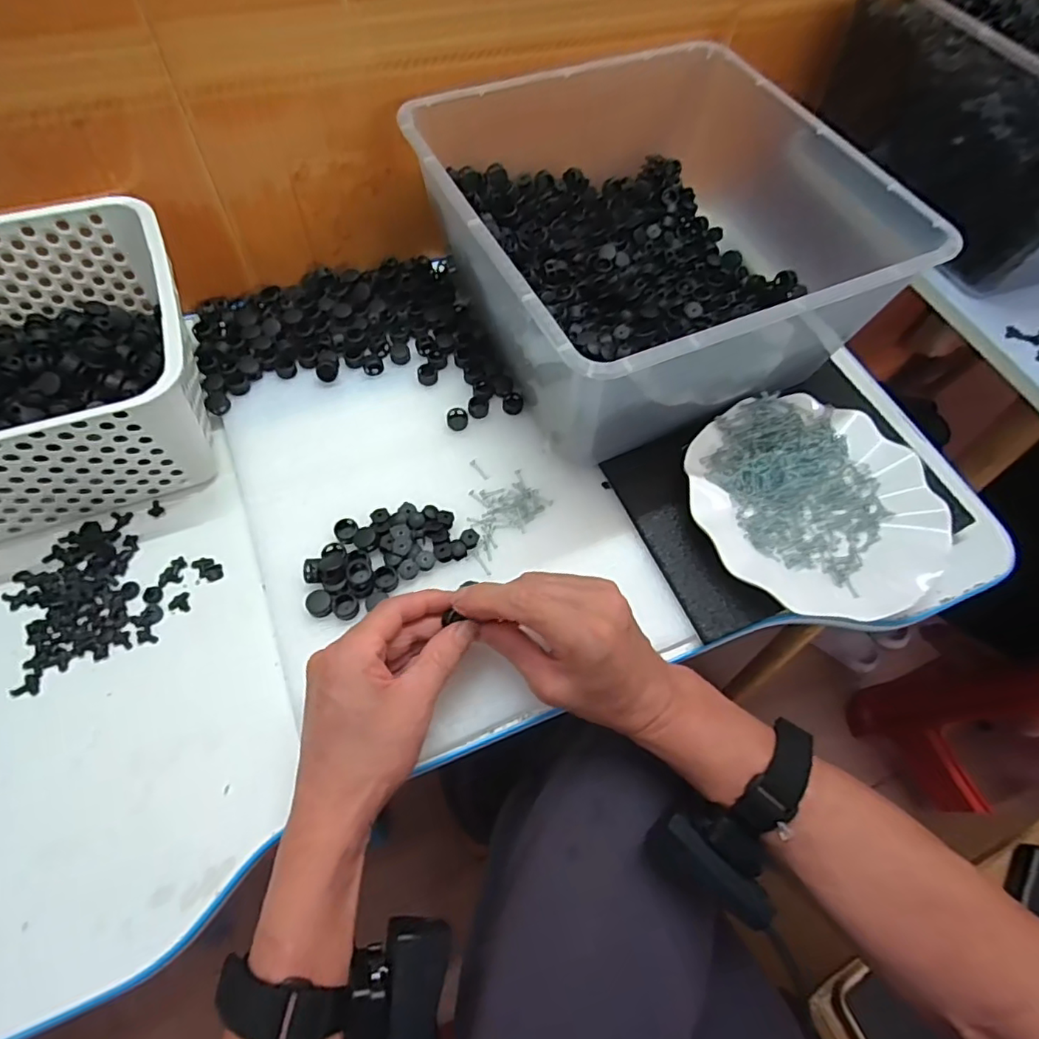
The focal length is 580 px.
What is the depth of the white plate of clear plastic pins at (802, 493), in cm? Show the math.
Edge pixels: (690, 510), (951, 511)
Actual size: about 19.5 cm
Apparent size = sqrt((951 - 690)^2 + (511 - 510)^2) = 261 px
Depth = focal length * actual size / apparent size = 580 * 19.5 / 261 = 43.3 cm
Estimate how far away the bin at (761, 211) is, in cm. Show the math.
Edge pixels: (528, 400), (954, 228)
Actual size: about 37.4 cm
Apparent size = sqrt((954 - 528)^2 + (400 - 228)^2) = 459 px
Depth = focal length * actual size / apparent size = 580 * 37.4 / 459 = 47.3 cm
